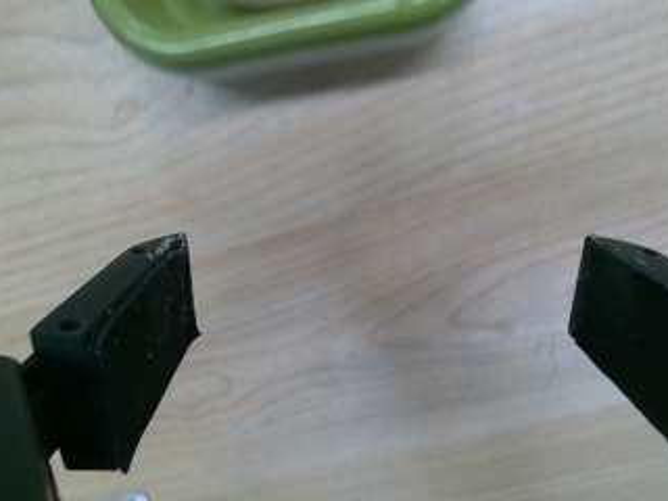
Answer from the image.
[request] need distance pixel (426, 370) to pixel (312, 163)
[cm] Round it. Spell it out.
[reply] eight centimetres
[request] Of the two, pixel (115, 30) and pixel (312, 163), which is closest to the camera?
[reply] pixel (115, 30)
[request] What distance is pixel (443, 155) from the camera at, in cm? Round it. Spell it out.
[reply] fourteen centimetres
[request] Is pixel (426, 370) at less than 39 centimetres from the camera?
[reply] yes
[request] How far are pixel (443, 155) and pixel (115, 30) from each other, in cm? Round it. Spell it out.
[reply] nine centimetres
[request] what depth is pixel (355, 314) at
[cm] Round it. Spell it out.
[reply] fifteen centimetres
